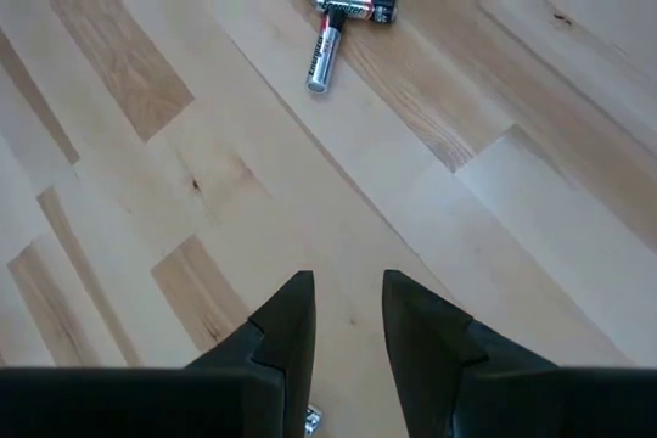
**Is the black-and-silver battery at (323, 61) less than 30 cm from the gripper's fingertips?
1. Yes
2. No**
1.

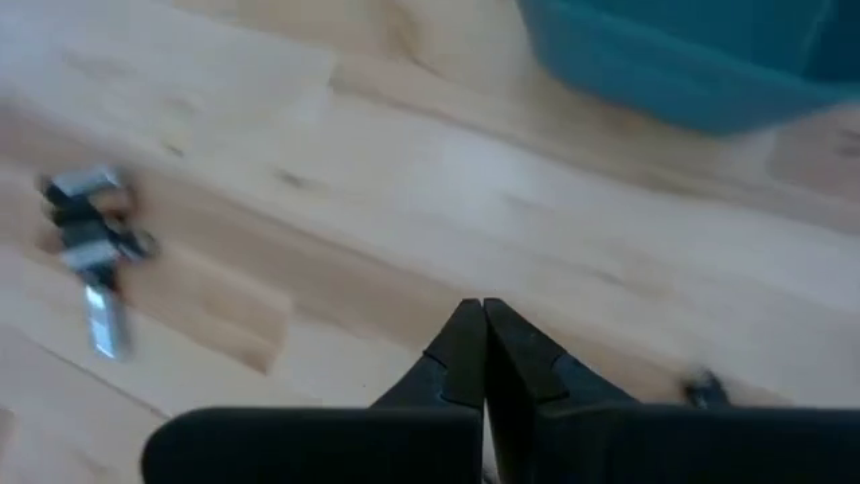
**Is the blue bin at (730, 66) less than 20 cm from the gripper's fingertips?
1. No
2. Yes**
2.

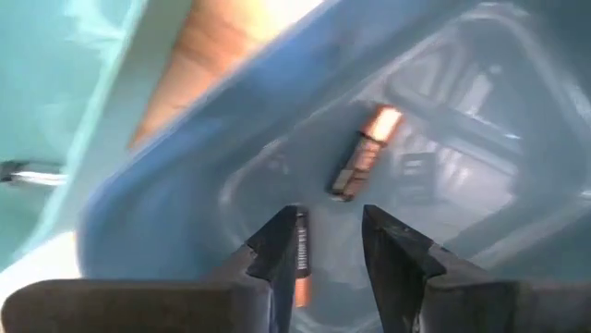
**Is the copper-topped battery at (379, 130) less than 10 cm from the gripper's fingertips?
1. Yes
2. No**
1.

